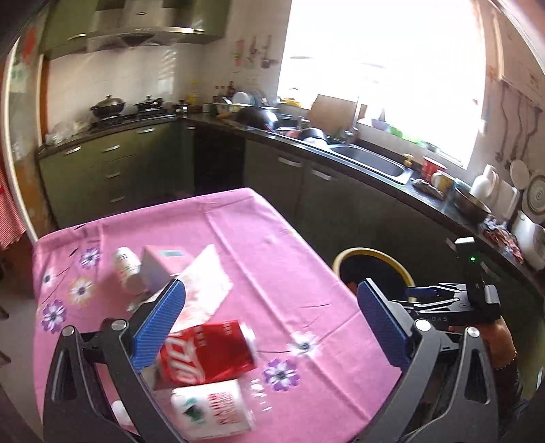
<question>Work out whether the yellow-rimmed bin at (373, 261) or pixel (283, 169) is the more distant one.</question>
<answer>Pixel (283, 169)</answer>
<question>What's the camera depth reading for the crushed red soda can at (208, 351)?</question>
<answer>Approx. 18.8 centimeters</answer>
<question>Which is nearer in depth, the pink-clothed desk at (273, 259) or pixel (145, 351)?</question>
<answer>Pixel (145, 351)</answer>
